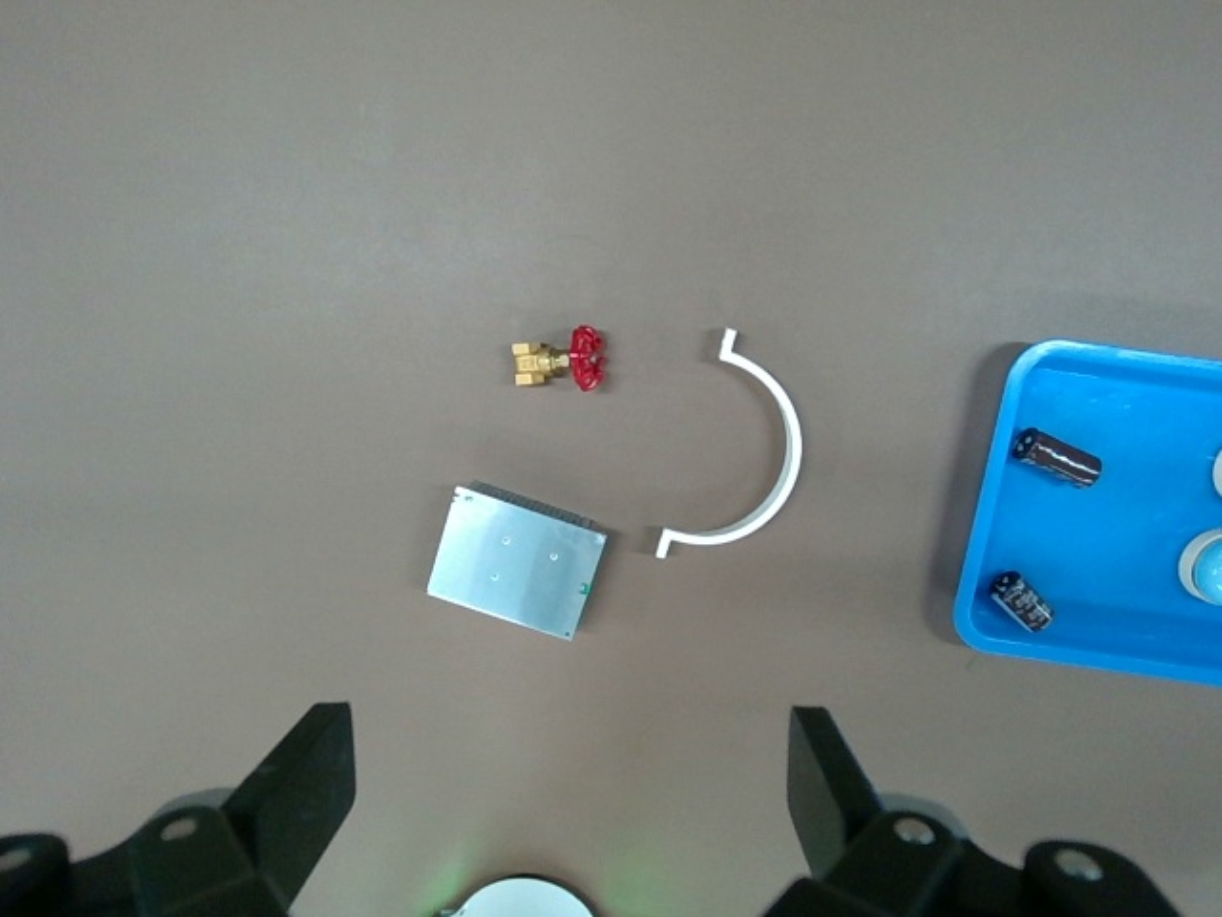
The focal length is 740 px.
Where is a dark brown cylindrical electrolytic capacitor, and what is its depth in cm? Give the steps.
Position in the image: (1041, 449)
Edges: (1016, 439), (1098, 476)
Size in the image = √((1098 − 1016)² + (476 − 439)²) = 90 px
Physical size ≈ 6.9 cm
Distance from the camera = focal length × physical size ÷ size in the image = 740 × 6.9 ÷ 90 = 56.7 cm
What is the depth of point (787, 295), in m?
0.606
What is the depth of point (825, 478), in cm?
63.1
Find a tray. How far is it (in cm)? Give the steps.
Position in the image: (1096, 549)
Edges: (1085, 666), (1129, 350)
Size in the image = √((1129 − 1085)² + (666 − 350)²) = 319 px
Physical size ≈ 26.2 cm
Distance from the camera = focal length × physical size ÷ size in the image = 740 × 26.2 ÷ 319 = 60.8 cm
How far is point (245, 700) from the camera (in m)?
0.689
